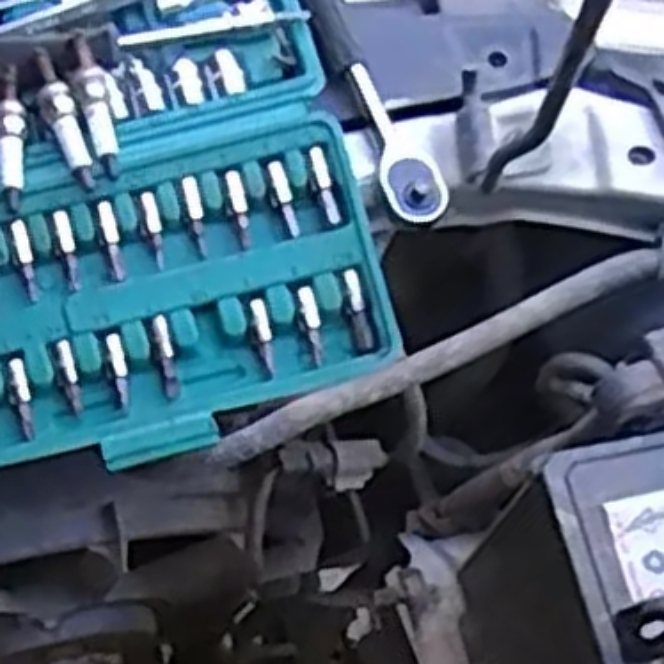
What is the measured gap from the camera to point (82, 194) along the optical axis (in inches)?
21.16

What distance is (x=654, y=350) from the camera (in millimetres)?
509

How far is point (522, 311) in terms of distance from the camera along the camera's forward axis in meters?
0.562

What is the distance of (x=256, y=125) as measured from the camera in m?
0.560

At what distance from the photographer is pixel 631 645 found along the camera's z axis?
18.27 inches

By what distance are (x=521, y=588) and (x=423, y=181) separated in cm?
22.9

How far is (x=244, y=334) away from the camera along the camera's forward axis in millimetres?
545

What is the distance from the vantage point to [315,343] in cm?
55.0

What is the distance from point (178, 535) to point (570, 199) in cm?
25.7

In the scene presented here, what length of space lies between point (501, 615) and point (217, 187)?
0.922 ft

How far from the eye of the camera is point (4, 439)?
0.520 m

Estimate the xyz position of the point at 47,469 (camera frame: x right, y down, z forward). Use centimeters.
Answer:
(-14.3, 6.9, 57.5)

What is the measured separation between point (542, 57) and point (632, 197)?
0.089 m

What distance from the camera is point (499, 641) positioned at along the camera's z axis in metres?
0.649

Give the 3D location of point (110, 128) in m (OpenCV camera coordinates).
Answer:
(-0.102, -0.093, 0.540)

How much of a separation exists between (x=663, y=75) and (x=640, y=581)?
260 mm

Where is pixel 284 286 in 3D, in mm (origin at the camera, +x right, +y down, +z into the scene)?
(-23, -20, 549)
